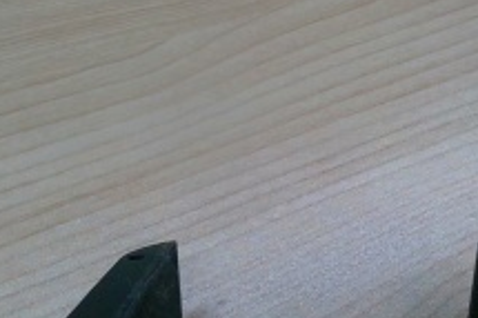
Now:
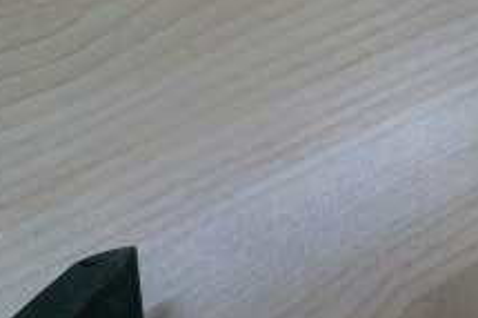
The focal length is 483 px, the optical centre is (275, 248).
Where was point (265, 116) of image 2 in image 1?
[327, 133]
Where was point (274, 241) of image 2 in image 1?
[331, 244]
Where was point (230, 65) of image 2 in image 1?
[296, 87]
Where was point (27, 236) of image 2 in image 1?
[102, 224]
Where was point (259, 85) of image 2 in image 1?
[322, 106]
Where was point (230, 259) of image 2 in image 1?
[288, 257]
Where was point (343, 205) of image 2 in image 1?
[399, 216]
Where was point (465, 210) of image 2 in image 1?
out of view
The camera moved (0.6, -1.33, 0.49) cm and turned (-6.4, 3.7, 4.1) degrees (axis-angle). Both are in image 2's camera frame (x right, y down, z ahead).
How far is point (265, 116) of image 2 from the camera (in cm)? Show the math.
Same point in image 1: (327, 133)
Lens distortion: small
Corrected for the turn = (327, 133) rotated by (6.4, -3.7, -4.1) degrees = (286, 72)
Shift in y = 72 - 116 = -44 px
Pixels from centre = 72 - 248 = -176 px
Depth = (focal length * move down - pixels from centre * move ahead) / shift = (483 * (-1.33) - (-176) * 0.49) / (-44) = (-642.39 - (-86.24)) / (-44) = -556.15 / (-44) = 12.6 cm
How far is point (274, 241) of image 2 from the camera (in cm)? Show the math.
Same point in image 1: (331, 244)
Lens distortion: small
Corrected for the turn = (331, 244) rotated by (6.4, -3.7, -4.1) degrees = (298, 187)
Shift in y = 187 - 241 = -54 px
Pixels from centre = 187 - 248 = -61 px
Depth = (focal length * move down - pixels from centre * move ahead) / shift = (483 * (-1.33) - (-61) * 0.49) / (-54) = (-642.39 - (-29.89)) / (-54) = -612.5 / (-54) = 11.3 cm
